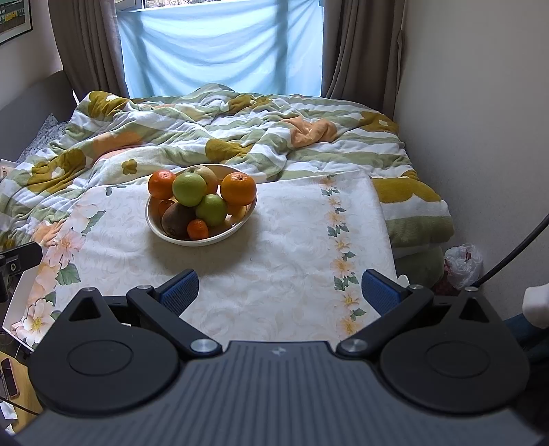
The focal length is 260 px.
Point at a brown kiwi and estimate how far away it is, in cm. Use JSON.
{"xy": [177, 217], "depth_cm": 37.9}
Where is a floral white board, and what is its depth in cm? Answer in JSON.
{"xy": [292, 247], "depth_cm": 39.6}
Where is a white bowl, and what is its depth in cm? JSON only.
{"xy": [151, 220], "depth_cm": 39.2}
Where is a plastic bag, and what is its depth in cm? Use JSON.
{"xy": [463, 262], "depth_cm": 65.0}
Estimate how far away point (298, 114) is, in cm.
105.6
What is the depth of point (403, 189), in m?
0.625
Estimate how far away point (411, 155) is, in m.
1.126
